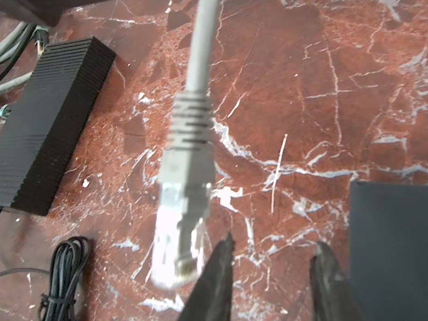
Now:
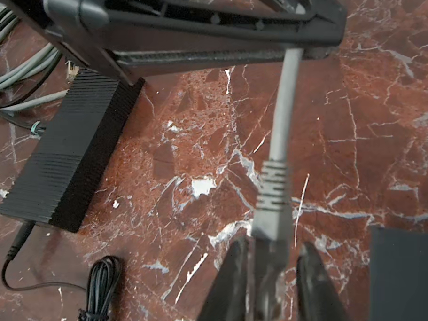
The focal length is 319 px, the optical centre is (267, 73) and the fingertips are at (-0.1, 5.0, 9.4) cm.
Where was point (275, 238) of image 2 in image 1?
[184, 181]
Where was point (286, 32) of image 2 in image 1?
out of view
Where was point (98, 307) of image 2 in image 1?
[63, 291]
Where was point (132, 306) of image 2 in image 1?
[101, 288]
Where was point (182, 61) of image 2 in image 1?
out of view
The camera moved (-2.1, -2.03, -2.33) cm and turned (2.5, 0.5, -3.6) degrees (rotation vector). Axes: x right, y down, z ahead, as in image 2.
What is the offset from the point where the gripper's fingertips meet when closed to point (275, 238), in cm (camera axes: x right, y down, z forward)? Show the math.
Match in image 1: (184, 181)
Lens distortion: small
Without the rotation = (184, 181) rotated by (-2.5, -0.5, 3.6) degrees = (173, 191)
Shift in x = 173 - 275 = -102 px
Pixels from centre = 173 - 267 = -94 px
Depth = (focal length * move right - pixels from centre * move ahead) / shift = (319 * (-2.1) - (-94) * (-2.33)) / (-102) = (-669.9 - 219.02) / (-102) = -888.92 / (-102) = 8.7 cm
Right of the camera: about 0.2 cm
Down from the camera: about 4.2 cm
From the fingertips = (right, down, depth) - fingertips = (0.2, 4.2, 8.7) - (-0.1, 5.0, 9.4) = (0.3, -0.8, -0.7) cm
If I closed now, would that point be between the fingertips? maybe
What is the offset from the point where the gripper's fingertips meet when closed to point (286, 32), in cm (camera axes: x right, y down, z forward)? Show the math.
Match in image 1: out of view, so can't triangulate
Depth by eye: about 10.7 cm
Right of the camera = (x - centre x) * depth / focal length = (286 - 267) * 10.7 / 319 = 0.6 cm
Down from the camera = (y - centre y) * depth / focal length = (32 - 73) * 10.7 / 319 = -1.4 cm
From the fingertips = (right, down, depth) - fingertips = (0.6, -1.4, 10.7) - (-0.1, 5.0, 9.4) = (0.7, -6.4, 1.3) cm
If I closed now, would that point be between the fingertips? no
